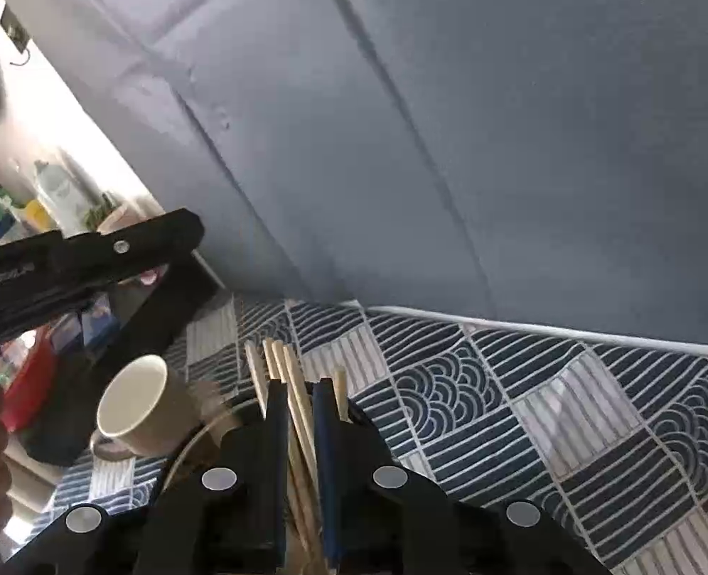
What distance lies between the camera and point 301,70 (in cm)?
24.9

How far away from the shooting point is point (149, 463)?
0.404 m

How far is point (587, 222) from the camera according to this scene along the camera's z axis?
0.768ft

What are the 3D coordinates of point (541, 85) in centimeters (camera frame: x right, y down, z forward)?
(9.6, -9.8, 18.6)

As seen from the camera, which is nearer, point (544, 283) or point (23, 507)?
point (544, 283)

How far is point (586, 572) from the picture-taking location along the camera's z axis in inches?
2.10

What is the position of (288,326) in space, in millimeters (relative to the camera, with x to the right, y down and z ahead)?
(-71, 43, 473)

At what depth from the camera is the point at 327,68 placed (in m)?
0.239

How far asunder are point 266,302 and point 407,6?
394 millimetres

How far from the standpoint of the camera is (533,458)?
0.266 metres

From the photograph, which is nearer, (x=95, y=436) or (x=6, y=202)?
(x=95, y=436)

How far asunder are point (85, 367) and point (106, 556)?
51.5 centimetres

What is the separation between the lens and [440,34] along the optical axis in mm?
190

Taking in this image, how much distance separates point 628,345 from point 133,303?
0.558m

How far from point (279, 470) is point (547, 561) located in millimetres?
56

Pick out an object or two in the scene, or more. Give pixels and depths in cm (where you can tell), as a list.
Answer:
- blue patterned tablecloth (644,437): 23.5 cm
- cream mug (139,410)
- dark round holder (181,456): 17.2 cm

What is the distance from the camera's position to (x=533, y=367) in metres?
0.314

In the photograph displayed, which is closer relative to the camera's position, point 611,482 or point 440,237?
point 611,482
